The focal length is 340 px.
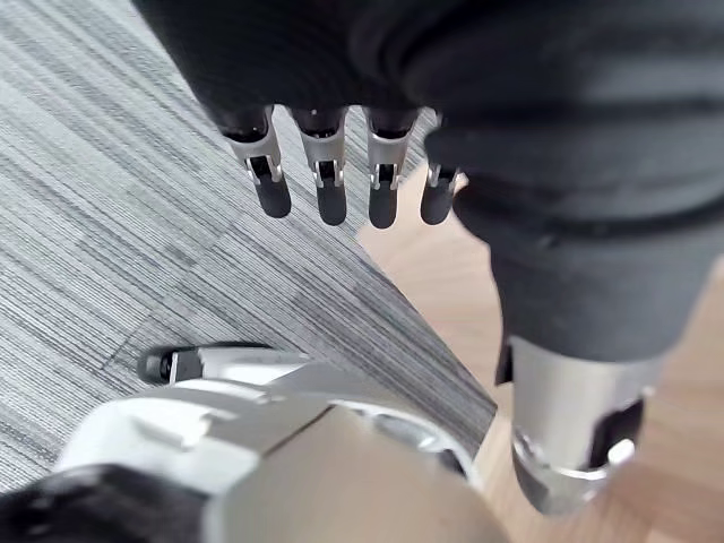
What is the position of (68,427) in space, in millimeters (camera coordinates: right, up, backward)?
(-403, -192, -453)

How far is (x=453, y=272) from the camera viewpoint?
0.40 m

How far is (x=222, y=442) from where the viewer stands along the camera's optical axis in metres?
0.12

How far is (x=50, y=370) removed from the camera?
455 millimetres

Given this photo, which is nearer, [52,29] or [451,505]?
[451,505]

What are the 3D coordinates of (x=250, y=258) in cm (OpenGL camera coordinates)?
(-19.8, 3.8, -55.4)

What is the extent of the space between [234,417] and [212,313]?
16.96 inches

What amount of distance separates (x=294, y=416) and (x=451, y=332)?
412 millimetres

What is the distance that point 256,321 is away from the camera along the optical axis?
1.783ft

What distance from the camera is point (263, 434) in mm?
132

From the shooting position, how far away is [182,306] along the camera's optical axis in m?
0.51

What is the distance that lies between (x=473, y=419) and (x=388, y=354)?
204 millimetres

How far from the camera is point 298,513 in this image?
0.11m

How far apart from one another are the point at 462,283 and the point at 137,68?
60.4cm

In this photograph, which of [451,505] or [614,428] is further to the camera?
[451,505]

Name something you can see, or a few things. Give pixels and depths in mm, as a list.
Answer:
- grey striped carpet [113,203]: 507 mm

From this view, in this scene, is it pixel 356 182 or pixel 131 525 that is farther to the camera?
pixel 356 182

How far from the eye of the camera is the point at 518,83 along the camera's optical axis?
43 mm
